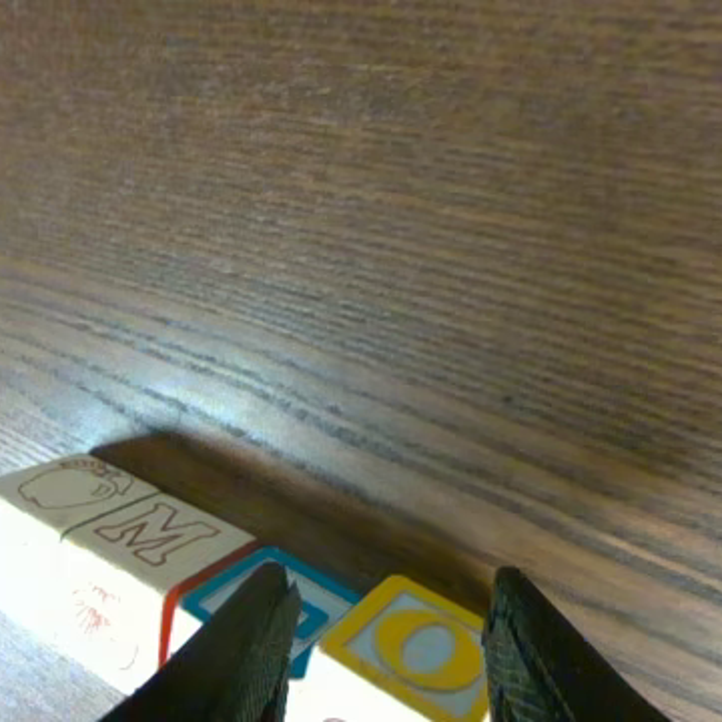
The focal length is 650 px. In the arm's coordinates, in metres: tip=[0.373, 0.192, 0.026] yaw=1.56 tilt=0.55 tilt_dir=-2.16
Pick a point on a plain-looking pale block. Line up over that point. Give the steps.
Plain-looking pale block: pixel (37, 502)
Where the gripper would land: (469, 517)
Gap right in the image ~ -0.095 m
Gap up in the image ~ -0.005 m (measured in the arm's xy plane; from this camera angle, the point appears above the landing spot)
Image right, in the arm's axes = (cos(yaw), sin(yaw)) = (cos(1.56), sin(1.56)) = (0.011, 1.000)
Image up, in the arm's axes = (-sin(yaw), cos(yaw)) = (-1.000, 0.011)
Move = gap right * image right + gap up * image up = -0.095 * (0.011, 1.000) + (-0.005) * (-1.000, 0.011) = (0.004, -0.095) m
Goal = tip + move = (0.373, 0.192) + (0.004, -0.095) = (0.377, 0.097) m
Distance to move = sqrt(0.004**2 + (-0.095)**2) = 0.095 m
Already lined up (within 0.02 m)? 0.095 >= 0.02, so no
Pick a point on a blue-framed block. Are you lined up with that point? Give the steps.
Blue-framed block: pixel (321, 588)
Where the gripper would land: (469, 517)
Gap right in the image ~ -0.031 m
Gap up in the image ~ -0.019 m
Image right, in the arm's axes = (cos(yaw), sin(yaw)) = (cos(1.56), sin(1.56)) = (0.011, 1.000)
Image up, in the arm's axes = (-sin(yaw), cos(yaw)) = (-1.000, 0.011)
Move = gap right * image right + gap up * image up = -0.031 * (0.011, 1.000) + (-0.019) * (-1.000, 0.011) = (0.019, -0.031) m
Goal = tip + move = (0.373, 0.192) + (0.019, -0.031) = (0.392, 0.161) m
Distance to move = sqrt(0.019**2 + (-0.031)**2) = 0.036 m
Lined up (within 0.02 m)? 0.036 >= 0.02, so no
